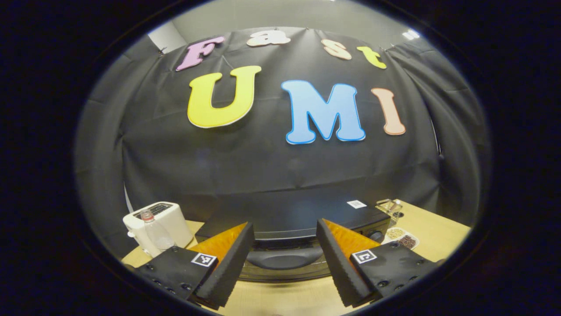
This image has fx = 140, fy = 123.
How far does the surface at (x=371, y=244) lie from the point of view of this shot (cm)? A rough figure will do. roughly 7 cm
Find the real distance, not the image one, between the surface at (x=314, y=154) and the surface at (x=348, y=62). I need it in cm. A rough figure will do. roughly 69 cm
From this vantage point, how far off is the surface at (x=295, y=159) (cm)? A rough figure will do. roughly 55 cm
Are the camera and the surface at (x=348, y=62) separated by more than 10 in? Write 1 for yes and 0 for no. 1
